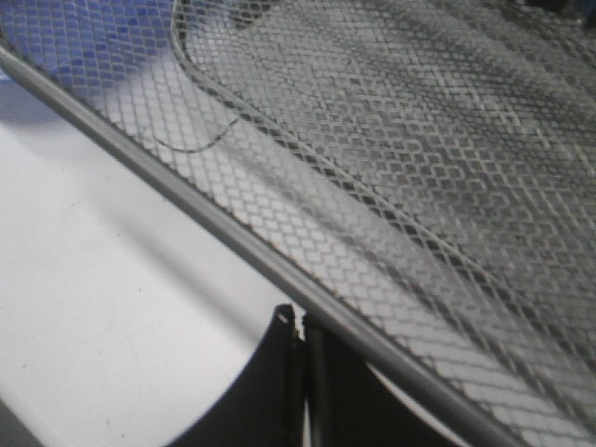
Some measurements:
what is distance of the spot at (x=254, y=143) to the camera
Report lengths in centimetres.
About 20.8 cm from the camera.
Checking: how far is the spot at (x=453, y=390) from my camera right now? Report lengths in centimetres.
Approximately 9.5 cm.
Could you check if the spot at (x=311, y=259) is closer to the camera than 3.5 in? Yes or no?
no
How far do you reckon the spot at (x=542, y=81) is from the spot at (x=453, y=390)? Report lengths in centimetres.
Somewhere around 18.3 cm.
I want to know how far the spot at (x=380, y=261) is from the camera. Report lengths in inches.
Around 7.4 in.
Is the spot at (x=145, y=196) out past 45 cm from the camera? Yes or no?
no
